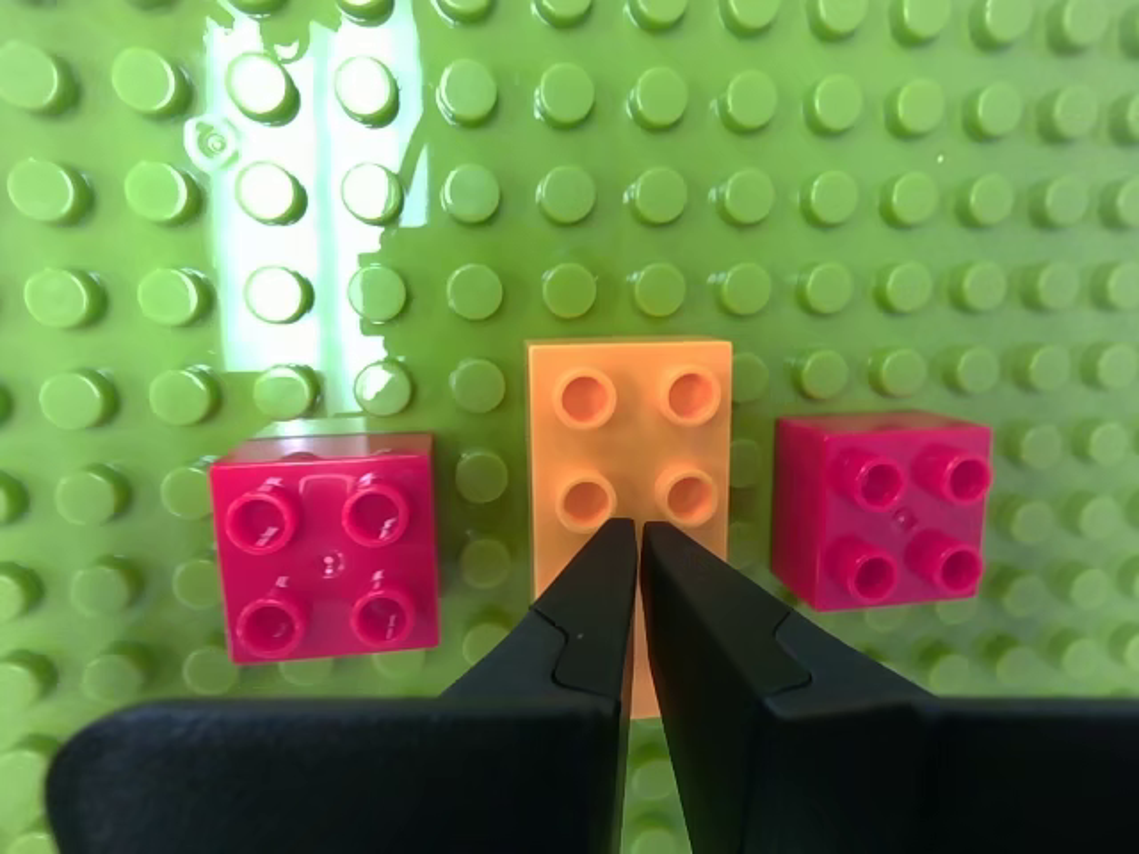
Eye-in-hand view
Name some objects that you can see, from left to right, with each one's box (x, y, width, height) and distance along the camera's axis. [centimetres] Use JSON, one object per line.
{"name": "green studded baseplate", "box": [0, 0, 1139, 854], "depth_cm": 11.3}
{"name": "magenta toy brick", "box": [210, 434, 230, 230], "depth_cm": 10.8}
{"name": "orange toy brick", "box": [529, 340, 202, 377], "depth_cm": 11.3}
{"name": "magenta toy brick", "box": [772, 411, 219, 199], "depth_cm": 11.8}

